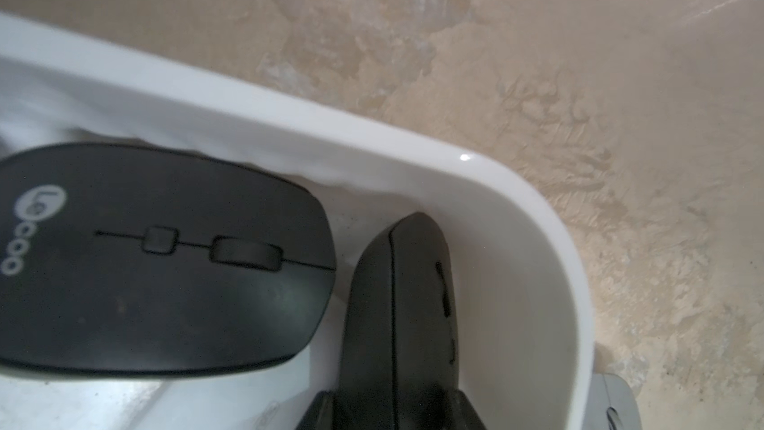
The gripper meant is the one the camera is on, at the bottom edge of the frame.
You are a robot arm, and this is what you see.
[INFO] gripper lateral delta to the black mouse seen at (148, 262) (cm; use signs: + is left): 6
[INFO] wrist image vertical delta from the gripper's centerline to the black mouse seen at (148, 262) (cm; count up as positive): 5
